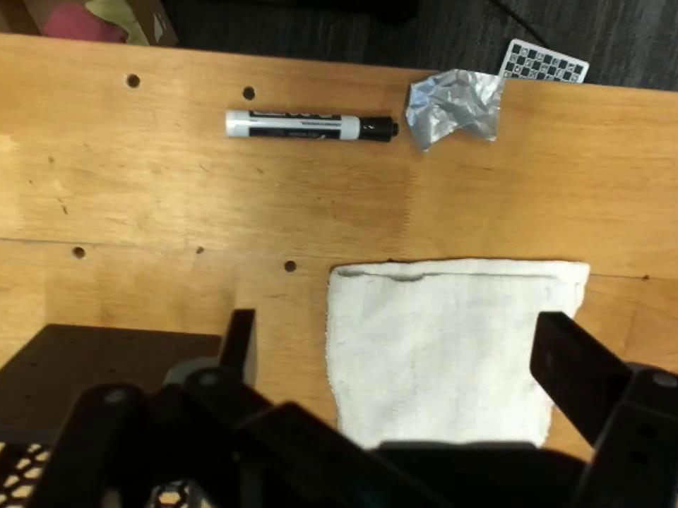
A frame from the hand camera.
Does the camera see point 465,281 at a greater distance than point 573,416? Yes.
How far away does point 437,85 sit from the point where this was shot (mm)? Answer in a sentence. The z-distance from the camera to point 437,85 is 373 mm.
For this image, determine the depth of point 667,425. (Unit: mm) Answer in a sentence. Measured from the camera, point 667,425 is 97 mm away.
